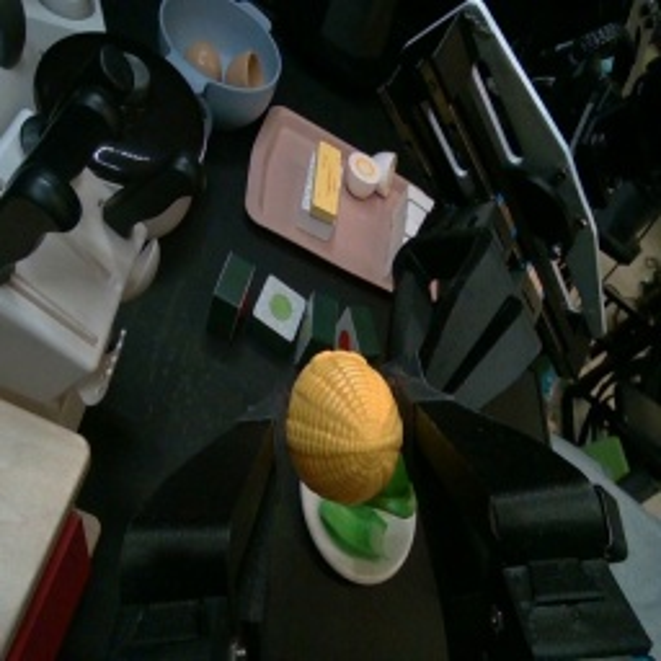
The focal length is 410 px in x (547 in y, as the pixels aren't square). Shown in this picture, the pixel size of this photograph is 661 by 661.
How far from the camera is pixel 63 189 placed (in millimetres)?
133

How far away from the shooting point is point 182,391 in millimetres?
342

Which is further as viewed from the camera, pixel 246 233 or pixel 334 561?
pixel 246 233

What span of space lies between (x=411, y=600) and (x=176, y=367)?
25.6 centimetres

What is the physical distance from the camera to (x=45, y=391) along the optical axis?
19.9 centimetres

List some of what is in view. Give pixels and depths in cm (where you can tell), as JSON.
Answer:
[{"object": "blue bowl", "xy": [176, 32]}, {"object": "yellow corn cob", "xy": [344, 427]}, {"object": "pink tray", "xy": [391, 238], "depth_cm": 52.5}]

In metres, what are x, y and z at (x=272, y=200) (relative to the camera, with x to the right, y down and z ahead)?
(-0.069, -0.116, 0.470)

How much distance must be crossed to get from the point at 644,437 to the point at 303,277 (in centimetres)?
84.8

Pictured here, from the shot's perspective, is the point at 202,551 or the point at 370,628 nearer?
the point at 202,551

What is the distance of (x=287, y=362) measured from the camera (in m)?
0.396

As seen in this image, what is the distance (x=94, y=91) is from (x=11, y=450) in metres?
0.106

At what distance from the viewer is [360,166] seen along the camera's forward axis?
52.3 centimetres

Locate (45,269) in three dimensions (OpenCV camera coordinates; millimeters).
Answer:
(-125, -21, 174)

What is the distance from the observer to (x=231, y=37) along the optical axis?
1.630ft

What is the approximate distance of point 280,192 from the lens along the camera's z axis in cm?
48.0

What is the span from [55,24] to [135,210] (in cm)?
33.8

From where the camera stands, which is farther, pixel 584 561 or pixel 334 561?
pixel 334 561

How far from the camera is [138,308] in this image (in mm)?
353
